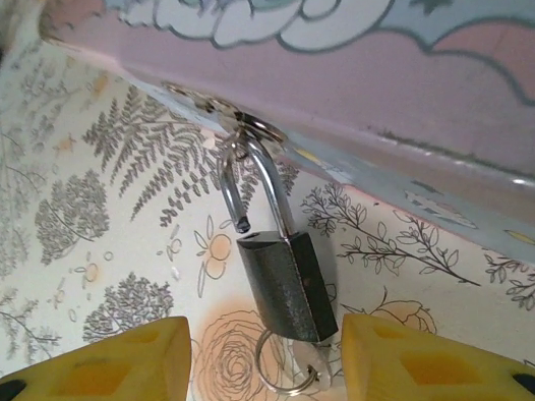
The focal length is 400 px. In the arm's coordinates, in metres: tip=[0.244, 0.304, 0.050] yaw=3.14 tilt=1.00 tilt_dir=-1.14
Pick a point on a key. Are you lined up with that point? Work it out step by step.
Key: pixel (324, 359)
Where the gripper would land if lowered vertically: (314, 339)
Error right in the image: about -0.003 m
Error up in the image: about -0.005 m
Image right, in the arm's axes = (cos(yaw), sin(yaw)) = (cos(3.14), sin(3.14)) = (-1.000, 0.002)
Image up, in the arm's axes = (-sin(yaw), cos(yaw)) = (-0.002, -1.000)
Move = error right * image right + error up * image up = -0.003 * (-1.000, 0.002) + (-0.005) * (-0.002, -1.000) = (0.003, 0.005) m
Goal = tip + move = (0.244, 0.304) + (0.003, 0.005) = (0.247, 0.309) m
Distance to move = sqrt(0.003^2 + 0.005^2) = 0.006 m
Lined up (within 0.02 m)? 0.006 < 0.02, so yes
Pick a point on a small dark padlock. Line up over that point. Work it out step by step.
Small dark padlock: pixel (284, 281)
Where the gripper would land if lowered vertically: (314, 339)
Error right in the image: about -0.004 m
Error up in the image: about 0.015 m
Image right, in the arm's axes = (cos(yaw), sin(yaw)) = (cos(3.14), sin(3.14)) = (-1.000, 0.002)
Image up, in the arm's axes = (-sin(yaw), cos(yaw)) = (-0.002, -1.000)
Move = error right * image right + error up * image up = -0.004 * (-1.000, 0.002) + 0.015 * (-0.002, -1.000) = (0.004, -0.015) m
Goal = tip + move = (0.244, 0.304) + (0.004, -0.015) = (0.248, 0.289) m
Distance to move = sqrt(0.004^2 + (-0.015)^2) = 0.016 m
Lined up already (within 0.02 m)? 0.016 < 0.02, so yes
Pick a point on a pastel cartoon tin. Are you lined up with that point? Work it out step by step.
Pastel cartoon tin: pixel (421, 72)
Where the gripper would land if lowered vertically: (314, 339)
Error right in the image: about 0.049 m
Error up in the image: about 0.029 m
Image right, in the arm's axes = (cos(yaw), sin(yaw)) = (cos(3.14), sin(3.14)) = (-1.000, 0.002)
Image up, in the arm's axes = (-sin(yaw), cos(yaw)) = (-0.002, -1.000)
Move = error right * image right + error up * image up = 0.049 * (-1.000, 0.002) + 0.029 * (-0.002, -1.000) = (-0.049, -0.029) m
Goal = tip + move = (0.244, 0.304) + (-0.049, -0.029) = (0.195, 0.275) m
Distance to move = sqrt((-0.049)^2 + (-0.029)^2) = 0.057 m
Lined up (within 0.02 m)? 0.057 >= 0.02, so no
